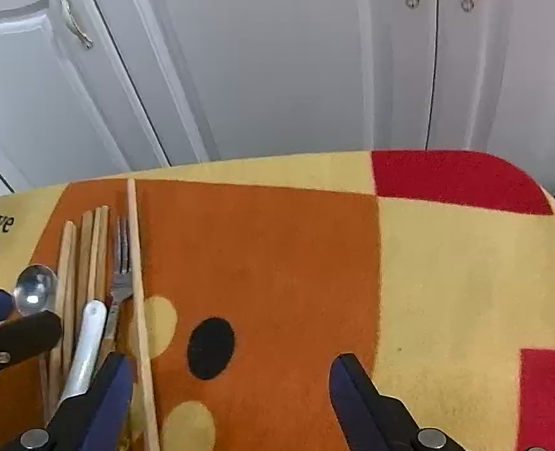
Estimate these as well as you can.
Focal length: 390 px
Could you estimate how far point (501, 338) is from the camera?
[1] 12.6 inches
[2] 7.2 inches
[2] 7.2 inches
What's the distance between point (398, 146) and point (361, 296)?
[1] 28.7 inches
[2] 17.5 inches
[3] 10.7 inches
[2] 17.5 inches
Compared with point (128, 344), is point (198, 55) farther from the camera?
[1] Yes
[2] No
[1] Yes
distance from camera to point (398, 146)?
[1] 13.2 inches
[2] 7.4 inches
[3] 23.6 inches
[4] 42.2 inches
[3] 23.6 inches
Work out which of point (515, 393) and point (351, 102) is closer to the camera.
[1] point (515, 393)
[2] point (351, 102)
[1] point (515, 393)
Along the viewing direction, how far away is point (361, 296)?
[1] 8.4 inches
[2] 5.3 inches
[1] 8.4 inches
